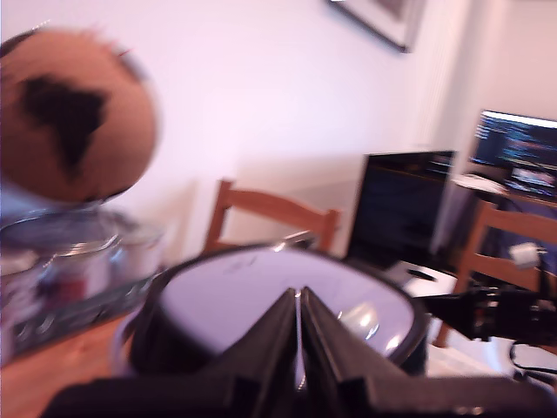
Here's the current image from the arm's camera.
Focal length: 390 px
How much extra distance from the camera does the point at 309,313 have compared with the point at 543,402?
A: 2.8 cm
B: 5.8 cm
Answer:
B
Checking: how far is the point at 224,391 from my camera right now?
A: 5.6 cm
B: 3.8 cm
C: 8.1 cm
Answer:
A
Would the point at 421,401 be more than 3.7 cm from the camera in this shot?
A: No
B: Yes
Answer:
B
What's the z-distance of the point at 175,388 from the camera?
A: 5.7 cm
B: 19.8 cm
C: 10.6 cm
D: 37.0 cm
Answer:
A
The point at 273,321 — depth?
A: 29.8 cm
B: 50.3 cm
C: 10.5 cm
D: 17.6 cm
Answer:
C
Compute the depth of the point at 151,394 in camera coordinates.
A: 8.2 cm
B: 3.8 cm
C: 5.6 cm
Answer:
C
The point at 224,391 is how far from the point at 175,388, in cm?
Answer:
0.7 cm
